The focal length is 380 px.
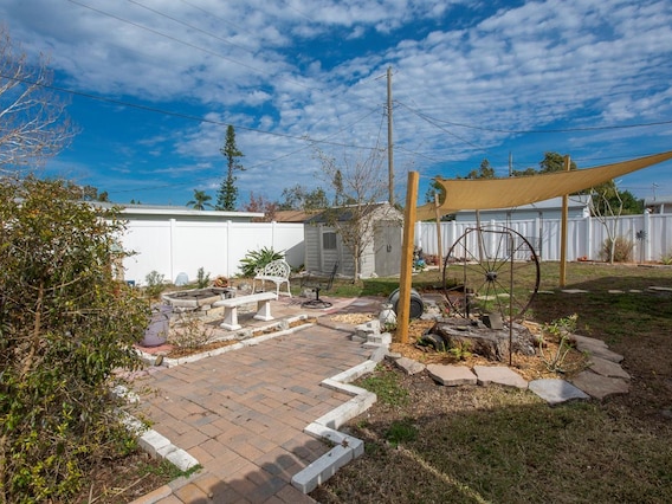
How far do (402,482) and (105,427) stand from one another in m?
1.74

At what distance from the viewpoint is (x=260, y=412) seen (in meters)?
3.14

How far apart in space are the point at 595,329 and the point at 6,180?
6.70 metres

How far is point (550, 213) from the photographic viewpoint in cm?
1997

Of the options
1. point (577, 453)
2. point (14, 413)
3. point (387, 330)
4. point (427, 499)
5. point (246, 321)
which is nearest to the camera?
point (14, 413)

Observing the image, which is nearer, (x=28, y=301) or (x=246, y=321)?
(x=28, y=301)

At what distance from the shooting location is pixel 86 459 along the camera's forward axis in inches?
89.2

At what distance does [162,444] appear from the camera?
2604 millimetres

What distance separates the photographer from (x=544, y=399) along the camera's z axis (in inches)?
131

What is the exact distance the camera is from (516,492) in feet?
7.05

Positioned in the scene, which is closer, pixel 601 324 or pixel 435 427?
pixel 435 427

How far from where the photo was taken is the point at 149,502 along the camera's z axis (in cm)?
206

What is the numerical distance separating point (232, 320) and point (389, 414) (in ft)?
11.7

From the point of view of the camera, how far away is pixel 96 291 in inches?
79.3

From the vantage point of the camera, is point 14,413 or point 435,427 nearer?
point 14,413

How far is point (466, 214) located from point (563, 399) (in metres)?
19.7

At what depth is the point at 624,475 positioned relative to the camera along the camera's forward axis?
7.47ft

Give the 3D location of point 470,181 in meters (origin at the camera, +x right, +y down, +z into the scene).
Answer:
(1.96, -1.03, 5.50)

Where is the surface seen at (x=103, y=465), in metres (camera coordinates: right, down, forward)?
(-1.47, 1.35, 2.40)

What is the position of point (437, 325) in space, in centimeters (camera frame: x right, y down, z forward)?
(129, 94, 481)

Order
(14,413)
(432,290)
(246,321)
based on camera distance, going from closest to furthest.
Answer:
(14,413), (246,321), (432,290)

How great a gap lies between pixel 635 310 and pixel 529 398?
461cm

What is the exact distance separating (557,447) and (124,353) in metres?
2.86
